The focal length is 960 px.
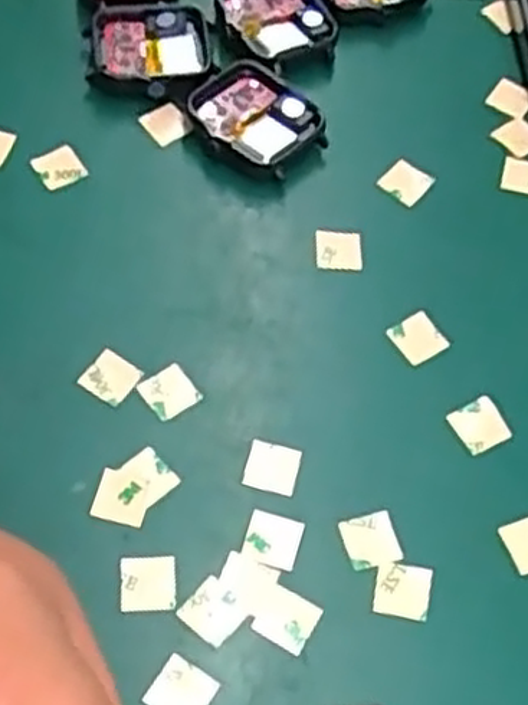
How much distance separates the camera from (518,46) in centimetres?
39.4

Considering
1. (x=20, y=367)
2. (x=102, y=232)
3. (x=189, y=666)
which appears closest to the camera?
(x=189, y=666)

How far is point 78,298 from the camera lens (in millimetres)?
315

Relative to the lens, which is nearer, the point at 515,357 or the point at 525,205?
the point at 515,357

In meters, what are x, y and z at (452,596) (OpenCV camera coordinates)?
(0.054, 0.071, 0.275)

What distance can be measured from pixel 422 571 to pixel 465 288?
103mm

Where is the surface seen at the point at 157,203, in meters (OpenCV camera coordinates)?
(-0.037, -0.051, 0.337)

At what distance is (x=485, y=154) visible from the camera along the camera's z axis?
1.198 feet

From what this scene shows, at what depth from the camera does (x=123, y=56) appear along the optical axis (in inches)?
14.23

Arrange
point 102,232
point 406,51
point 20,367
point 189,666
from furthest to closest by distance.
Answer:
point 406,51
point 102,232
point 20,367
point 189,666

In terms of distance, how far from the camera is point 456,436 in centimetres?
30.1

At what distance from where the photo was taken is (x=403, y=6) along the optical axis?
393 millimetres

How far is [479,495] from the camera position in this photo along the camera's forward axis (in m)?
0.292

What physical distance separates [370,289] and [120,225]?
89mm

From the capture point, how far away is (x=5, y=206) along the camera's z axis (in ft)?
1.099

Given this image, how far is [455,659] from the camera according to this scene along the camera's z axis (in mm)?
266

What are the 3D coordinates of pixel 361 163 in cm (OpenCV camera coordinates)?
(3.5, -6.8, 35.6)

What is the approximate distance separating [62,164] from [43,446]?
10.8 cm

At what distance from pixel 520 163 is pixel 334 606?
0.182 metres

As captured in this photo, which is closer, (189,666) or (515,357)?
(189,666)

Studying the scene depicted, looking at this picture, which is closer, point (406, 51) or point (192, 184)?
point (192, 184)

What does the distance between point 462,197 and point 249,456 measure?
0.435 feet
